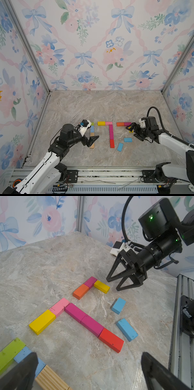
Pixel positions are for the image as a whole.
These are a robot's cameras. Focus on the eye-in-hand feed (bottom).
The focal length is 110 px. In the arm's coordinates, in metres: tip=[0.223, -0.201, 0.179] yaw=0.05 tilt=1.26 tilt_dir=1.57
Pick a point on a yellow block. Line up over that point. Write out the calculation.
Yellow block: pixel (101, 286)
Going straight down, the gripper lands at: (77, 387)
Offset right in the image: about 0.071 m
Offset up in the image: about 0.278 m
Image right, in the arm's axes = (cos(yaw), sin(yaw)) = (cos(0.05), sin(0.05)) = (0.999, 0.050)
Image up, in the arm's axes = (-sin(yaw), cos(yaw)) = (-0.050, 0.999)
Move = offset right * image right + offset up * image up = 0.071 * (0.999, 0.050) + 0.278 * (-0.050, 0.999) = (0.057, 0.281) m
Target = tip + move = (0.223, -0.201) + (0.057, 0.281) = (0.280, 0.080) m
Length of the move = sqrt(0.057^2 + 0.281^2) = 0.287 m
Lined up to begin with (within 0.02 m)? 0.287 >= 0.02, so no
